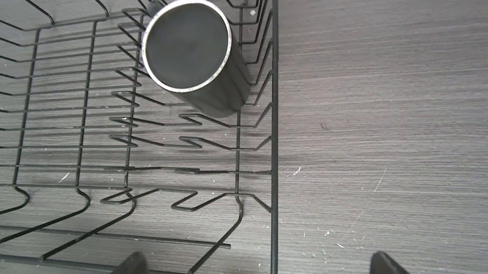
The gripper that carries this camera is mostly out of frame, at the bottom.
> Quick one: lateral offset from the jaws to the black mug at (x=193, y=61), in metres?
Best guess: 0.06 m left.
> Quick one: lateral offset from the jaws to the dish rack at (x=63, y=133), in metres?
Best guess: 0.30 m left.
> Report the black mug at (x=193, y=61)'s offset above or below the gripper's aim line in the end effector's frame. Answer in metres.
It's 0.04 m up.
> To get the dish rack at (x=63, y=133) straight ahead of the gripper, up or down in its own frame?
It's down in the gripper's frame.
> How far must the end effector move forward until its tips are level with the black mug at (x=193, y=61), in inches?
The black mug at (x=193, y=61): 6 in.
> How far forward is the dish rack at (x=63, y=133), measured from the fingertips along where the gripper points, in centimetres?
25 cm from the fingertips.
